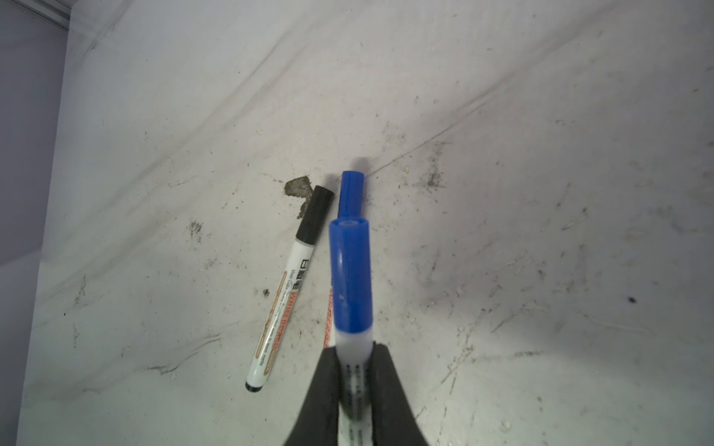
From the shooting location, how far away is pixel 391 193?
0.146m

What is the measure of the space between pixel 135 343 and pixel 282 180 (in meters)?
0.240

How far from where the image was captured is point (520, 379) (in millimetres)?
113

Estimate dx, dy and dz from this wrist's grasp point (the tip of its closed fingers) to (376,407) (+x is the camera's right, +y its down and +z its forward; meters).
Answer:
(0.008, -0.002, -0.027)

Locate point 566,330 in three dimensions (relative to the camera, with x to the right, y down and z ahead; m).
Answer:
(0.092, 0.046, 0.107)

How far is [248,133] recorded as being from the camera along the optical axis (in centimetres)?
20.3

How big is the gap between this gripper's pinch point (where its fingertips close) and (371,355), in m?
0.013

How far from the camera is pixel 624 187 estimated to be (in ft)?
0.334

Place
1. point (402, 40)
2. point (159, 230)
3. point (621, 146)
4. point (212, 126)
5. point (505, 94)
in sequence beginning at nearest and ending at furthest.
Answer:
point (621, 146) < point (505, 94) < point (402, 40) < point (212, 126) < point (159, 230)

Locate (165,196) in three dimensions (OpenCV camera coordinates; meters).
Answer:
(-0.188, -0.018, 0.251)

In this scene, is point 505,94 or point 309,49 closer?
point 505,94

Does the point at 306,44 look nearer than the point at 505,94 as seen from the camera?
No

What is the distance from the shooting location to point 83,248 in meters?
0.331

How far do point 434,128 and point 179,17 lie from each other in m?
0.300

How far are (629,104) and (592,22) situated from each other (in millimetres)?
38

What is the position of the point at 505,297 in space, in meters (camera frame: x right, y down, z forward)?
(0.072, 0.036, 0.117)

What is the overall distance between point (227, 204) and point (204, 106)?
0.313 ft

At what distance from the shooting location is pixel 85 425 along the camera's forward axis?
29.5 centimetres

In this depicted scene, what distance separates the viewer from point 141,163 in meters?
0.277

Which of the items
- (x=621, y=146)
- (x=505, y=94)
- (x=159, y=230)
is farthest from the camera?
(x=159, y=230)

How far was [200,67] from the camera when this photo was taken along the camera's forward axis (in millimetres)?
239

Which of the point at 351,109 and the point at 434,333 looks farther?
the point at 351,109

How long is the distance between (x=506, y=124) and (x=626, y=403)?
0.385 ft

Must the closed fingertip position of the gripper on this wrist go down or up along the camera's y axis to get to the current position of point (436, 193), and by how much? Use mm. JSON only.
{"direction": "up", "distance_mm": 62}

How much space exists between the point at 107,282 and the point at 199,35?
0.280 m

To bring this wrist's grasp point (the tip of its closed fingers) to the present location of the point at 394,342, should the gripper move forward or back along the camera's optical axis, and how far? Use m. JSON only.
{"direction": "forward", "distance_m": 0.045}

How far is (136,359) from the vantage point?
255mm
